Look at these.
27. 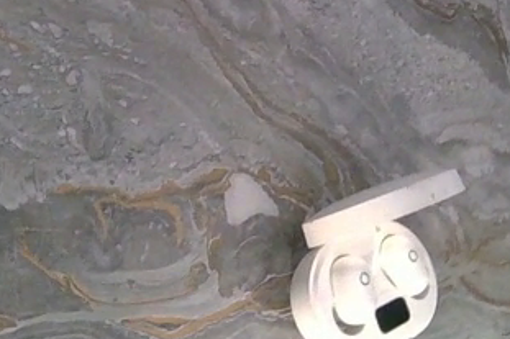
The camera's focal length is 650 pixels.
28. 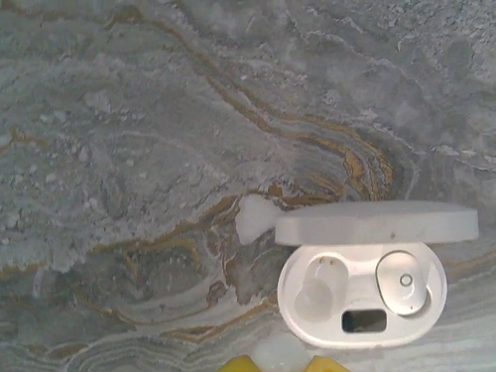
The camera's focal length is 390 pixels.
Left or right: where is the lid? right
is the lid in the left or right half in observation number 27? right
